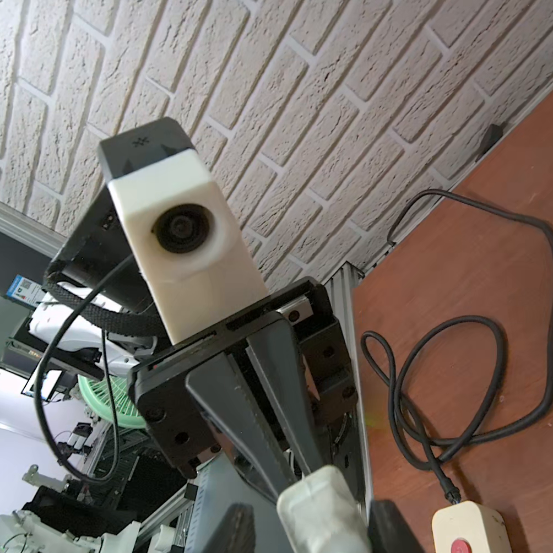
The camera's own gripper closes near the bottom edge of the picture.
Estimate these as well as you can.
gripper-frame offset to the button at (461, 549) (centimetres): right: 11, then down: 17, then forward: 11
